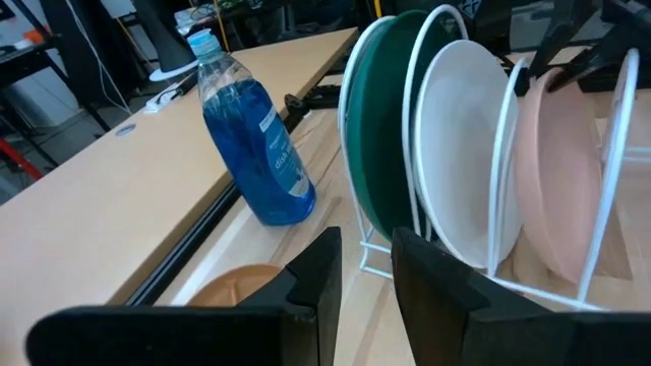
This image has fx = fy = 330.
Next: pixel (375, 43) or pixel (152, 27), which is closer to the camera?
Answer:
pixel (375, 43)
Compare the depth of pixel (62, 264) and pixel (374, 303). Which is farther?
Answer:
pixel (62, 264)
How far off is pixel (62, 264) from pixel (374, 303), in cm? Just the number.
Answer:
60.4
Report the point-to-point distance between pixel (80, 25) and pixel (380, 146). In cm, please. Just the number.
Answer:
411.1
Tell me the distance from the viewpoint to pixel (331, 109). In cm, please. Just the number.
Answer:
77.0
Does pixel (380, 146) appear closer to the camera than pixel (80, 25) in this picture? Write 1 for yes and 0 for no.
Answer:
1
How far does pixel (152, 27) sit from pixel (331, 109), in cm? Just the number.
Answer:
167.6
